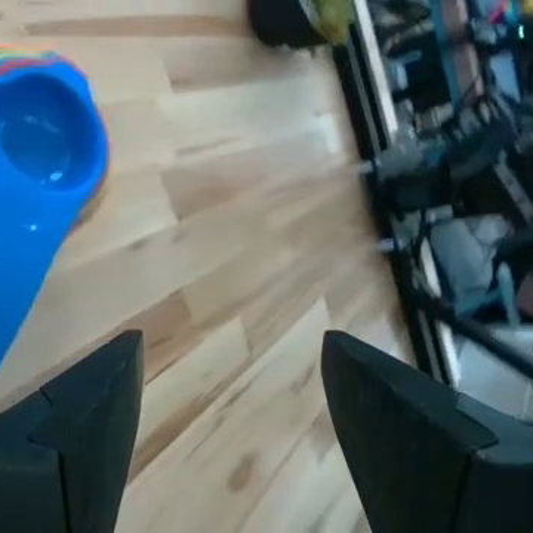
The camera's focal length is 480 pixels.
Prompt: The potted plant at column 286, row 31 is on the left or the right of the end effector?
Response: right

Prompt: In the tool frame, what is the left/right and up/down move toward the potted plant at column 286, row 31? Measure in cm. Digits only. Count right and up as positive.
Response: 7.4, 11.4

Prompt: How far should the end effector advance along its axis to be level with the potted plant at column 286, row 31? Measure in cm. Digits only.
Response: 40.2

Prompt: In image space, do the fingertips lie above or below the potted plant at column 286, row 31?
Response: below

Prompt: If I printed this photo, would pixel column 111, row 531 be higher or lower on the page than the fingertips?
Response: lower

